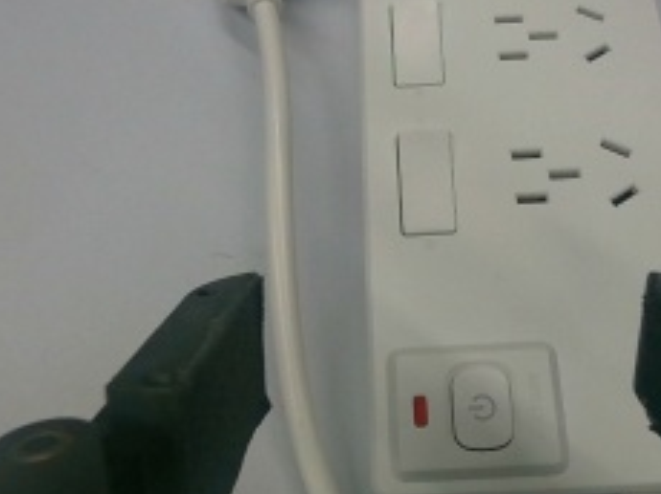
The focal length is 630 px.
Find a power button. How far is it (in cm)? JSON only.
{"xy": [484, 420], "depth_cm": 13.7}
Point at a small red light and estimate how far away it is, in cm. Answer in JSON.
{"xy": [421, 400], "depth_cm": 13.9}
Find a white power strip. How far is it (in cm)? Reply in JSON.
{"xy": [533, 196], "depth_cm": 15.7}
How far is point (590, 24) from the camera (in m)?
0.173
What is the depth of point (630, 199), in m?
0.155
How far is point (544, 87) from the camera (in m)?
0.167
